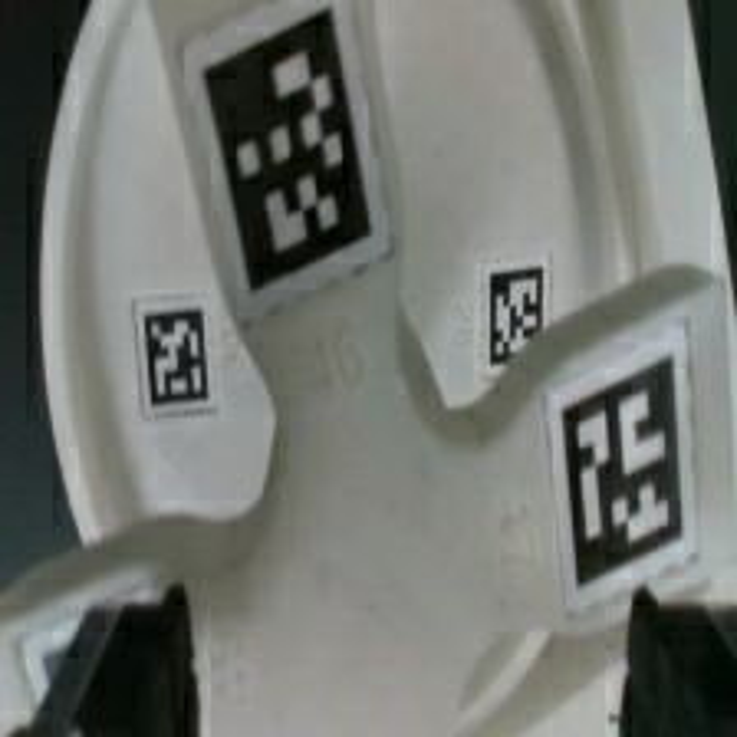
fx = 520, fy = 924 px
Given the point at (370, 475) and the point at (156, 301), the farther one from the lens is the point at (156, 301).
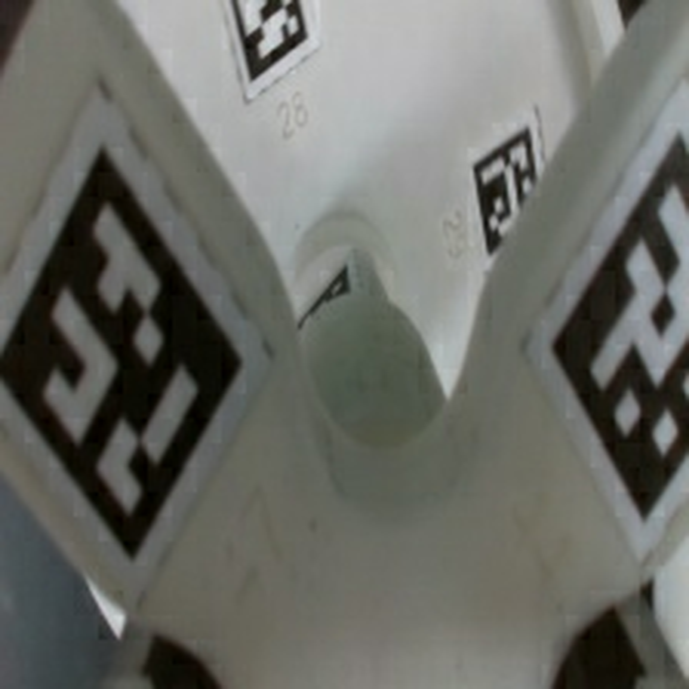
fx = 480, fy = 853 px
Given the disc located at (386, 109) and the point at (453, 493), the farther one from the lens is the disc located at (386, 109).
